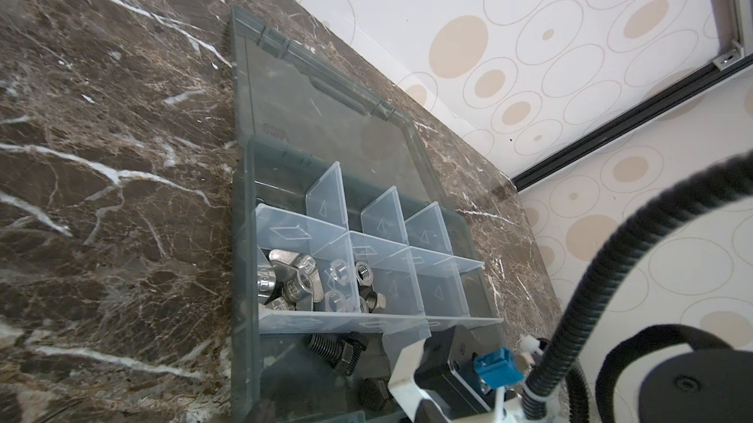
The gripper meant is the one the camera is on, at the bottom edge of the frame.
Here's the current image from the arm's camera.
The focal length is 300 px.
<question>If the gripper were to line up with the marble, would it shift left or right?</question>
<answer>Left!</answer>
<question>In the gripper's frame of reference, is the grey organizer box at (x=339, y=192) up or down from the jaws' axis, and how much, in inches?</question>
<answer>0.7 inches up in the wrist view.</answer>
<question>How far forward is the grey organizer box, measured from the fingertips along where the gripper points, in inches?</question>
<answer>That'd be 7.1 inches.</answer>
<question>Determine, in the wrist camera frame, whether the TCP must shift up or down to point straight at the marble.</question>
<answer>Up.</answer>
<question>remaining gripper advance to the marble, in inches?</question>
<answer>Estimated 5.5 inches.</answer>
